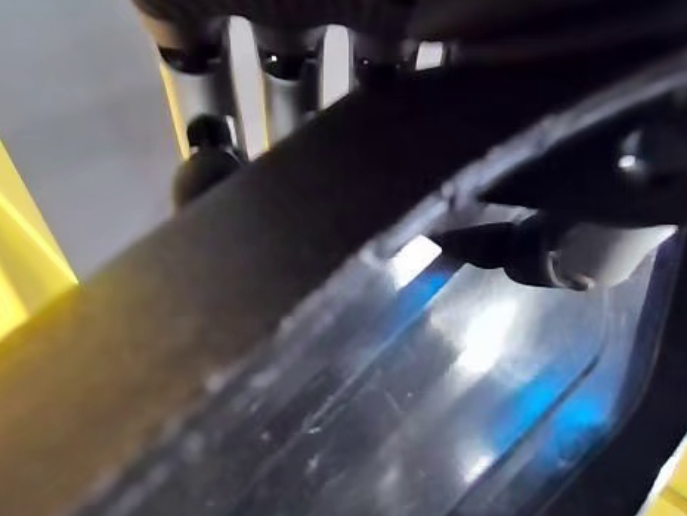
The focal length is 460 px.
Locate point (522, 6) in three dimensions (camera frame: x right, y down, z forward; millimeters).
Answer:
(19, -26, 53)

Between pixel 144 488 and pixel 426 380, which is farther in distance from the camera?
pixel 426 380

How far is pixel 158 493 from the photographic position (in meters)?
0.040

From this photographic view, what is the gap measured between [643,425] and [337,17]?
0.212 m

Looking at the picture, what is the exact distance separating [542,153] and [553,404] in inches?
5.74

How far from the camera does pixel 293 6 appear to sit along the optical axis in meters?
0.065

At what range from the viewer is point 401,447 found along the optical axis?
13.9 centimetres

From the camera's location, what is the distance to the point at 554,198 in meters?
0.072

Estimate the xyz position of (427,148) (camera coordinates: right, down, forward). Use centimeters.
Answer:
(1.0, -1.3, 5.9)

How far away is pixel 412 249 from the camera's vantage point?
0.309 feet

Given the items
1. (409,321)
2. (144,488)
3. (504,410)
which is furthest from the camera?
(504,410)

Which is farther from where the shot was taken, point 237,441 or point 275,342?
point 237,441

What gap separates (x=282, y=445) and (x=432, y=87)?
65mm

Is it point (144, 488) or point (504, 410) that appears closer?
point (144, 488)

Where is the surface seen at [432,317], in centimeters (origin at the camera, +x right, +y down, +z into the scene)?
(2.5, 1.7, 12.8)

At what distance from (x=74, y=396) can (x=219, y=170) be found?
0.208ft

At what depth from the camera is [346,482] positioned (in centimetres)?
12.5

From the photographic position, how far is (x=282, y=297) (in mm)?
50

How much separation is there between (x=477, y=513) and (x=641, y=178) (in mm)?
141

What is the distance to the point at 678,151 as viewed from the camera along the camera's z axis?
6.0cm

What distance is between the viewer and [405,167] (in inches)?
2.26

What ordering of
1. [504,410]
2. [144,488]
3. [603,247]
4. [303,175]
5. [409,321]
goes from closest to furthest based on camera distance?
1. [144,488]
2. [303,175]
3. [603,247]
4. [409,321]
5. [504,410]
